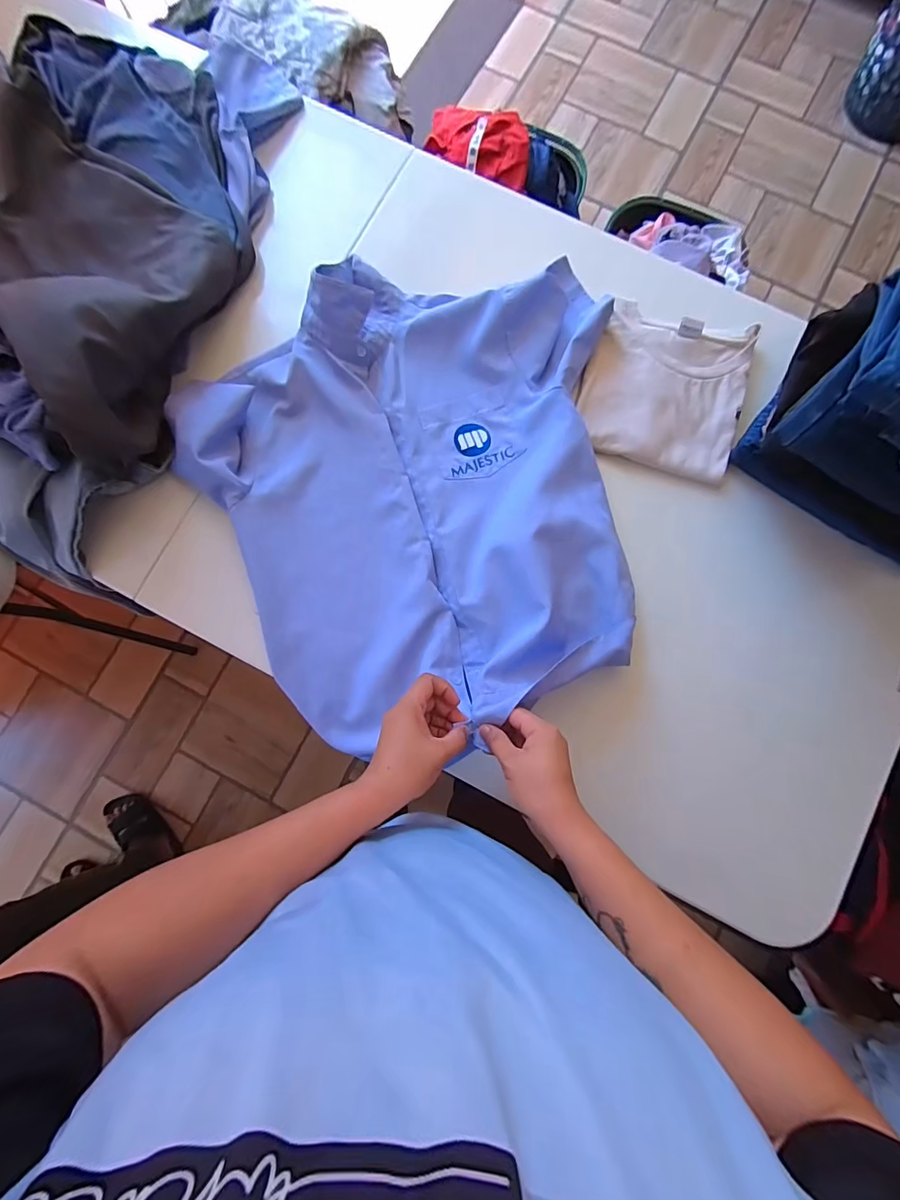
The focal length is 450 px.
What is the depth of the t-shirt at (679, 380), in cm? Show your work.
Edges: (686, 319), (648, 467)
Physical size ≈ 19.9 cm
Size in pixels = sqrt((686 - 648)^2 + (467 - 319)^2) = 153 px
Distance = focal length * physical size / size in pixels = 450 * 19.9 / 153 = 58.5 cm
